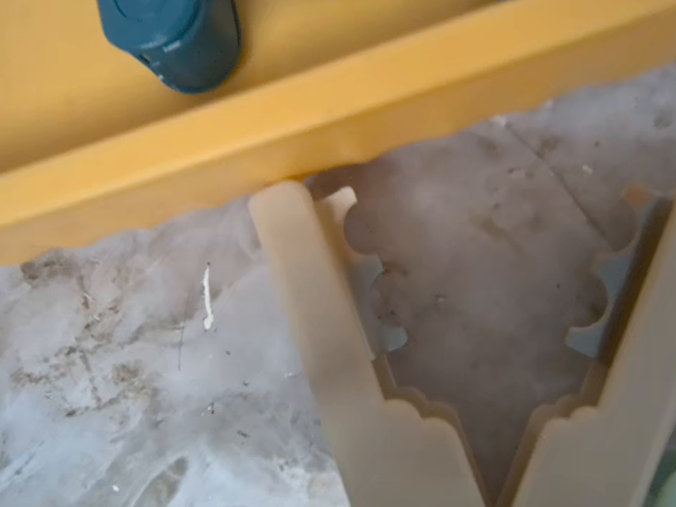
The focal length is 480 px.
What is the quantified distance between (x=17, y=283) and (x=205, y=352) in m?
0.075

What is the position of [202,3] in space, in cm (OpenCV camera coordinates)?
(-3.6, -6.3, 13.9)

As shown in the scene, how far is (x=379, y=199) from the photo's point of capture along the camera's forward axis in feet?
0.475

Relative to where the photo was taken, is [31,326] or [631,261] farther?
[31,326]

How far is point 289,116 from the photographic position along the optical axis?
0.255 feet

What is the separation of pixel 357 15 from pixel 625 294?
4.22 inches

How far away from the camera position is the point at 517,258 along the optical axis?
5.15 inches

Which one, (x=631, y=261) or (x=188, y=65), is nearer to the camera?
(x=631, y=261)

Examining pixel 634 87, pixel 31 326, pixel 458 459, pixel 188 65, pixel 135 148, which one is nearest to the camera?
pixel 135 148

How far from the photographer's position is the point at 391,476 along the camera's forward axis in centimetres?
10.8

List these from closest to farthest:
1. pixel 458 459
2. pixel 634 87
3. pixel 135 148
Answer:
pixel 135 148 → pixel 458 459 → pixel 634 87

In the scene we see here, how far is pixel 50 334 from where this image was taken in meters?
0.174

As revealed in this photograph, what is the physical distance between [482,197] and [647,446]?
7.2 cm

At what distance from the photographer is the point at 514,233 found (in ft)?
0.432

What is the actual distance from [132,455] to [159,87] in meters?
0.112

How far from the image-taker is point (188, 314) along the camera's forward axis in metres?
0.159

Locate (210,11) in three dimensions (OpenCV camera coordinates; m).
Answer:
(-0.034, -0.062, 0.142)

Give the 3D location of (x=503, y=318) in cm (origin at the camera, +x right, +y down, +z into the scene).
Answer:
(4.7, 1.7, 13.0)

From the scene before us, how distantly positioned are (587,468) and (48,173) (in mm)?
120

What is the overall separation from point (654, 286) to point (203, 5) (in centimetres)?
13.4

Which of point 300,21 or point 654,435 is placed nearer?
point 654,435

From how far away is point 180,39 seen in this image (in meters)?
0.140

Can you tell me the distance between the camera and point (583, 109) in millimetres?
130
